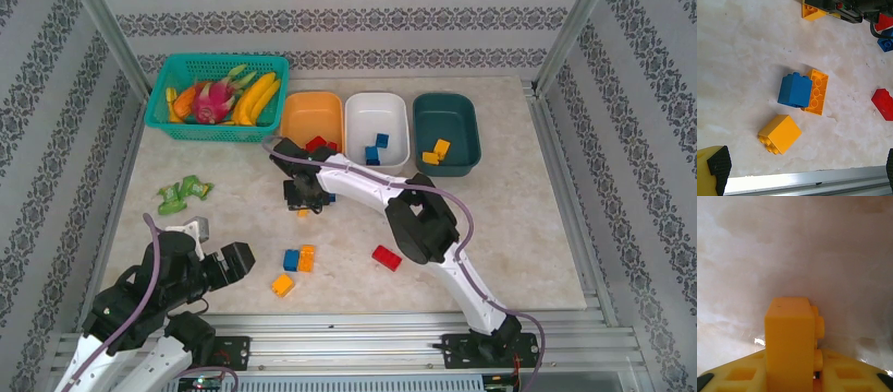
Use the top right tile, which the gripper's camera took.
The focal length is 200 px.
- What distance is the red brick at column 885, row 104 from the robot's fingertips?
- 33.6 cm.
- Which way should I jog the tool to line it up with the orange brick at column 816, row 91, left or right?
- Right.
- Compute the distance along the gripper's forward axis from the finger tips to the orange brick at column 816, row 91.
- 19.4 cm.
